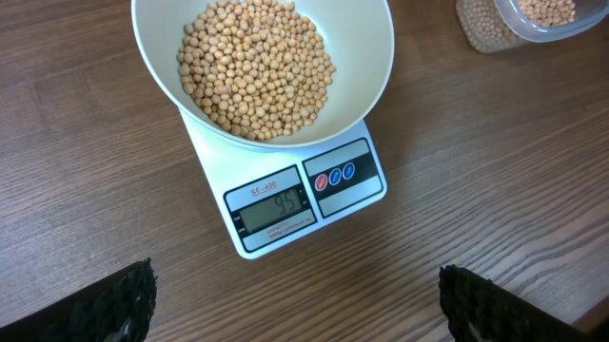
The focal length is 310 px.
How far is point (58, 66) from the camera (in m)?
0.253
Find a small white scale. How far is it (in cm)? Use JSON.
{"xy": [286, 190], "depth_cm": 26.9}
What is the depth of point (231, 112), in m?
0.227
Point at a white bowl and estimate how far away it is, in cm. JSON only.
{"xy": [354, 23], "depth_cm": 24.5}
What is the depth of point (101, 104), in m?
0.257
